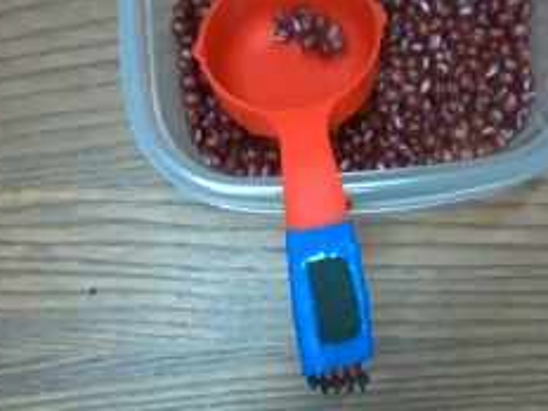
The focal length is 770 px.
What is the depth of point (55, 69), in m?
0.335
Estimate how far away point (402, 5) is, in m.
0.294
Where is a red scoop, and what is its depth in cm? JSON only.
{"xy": [249, 62], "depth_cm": 29.2}
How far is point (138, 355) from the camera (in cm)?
33.0
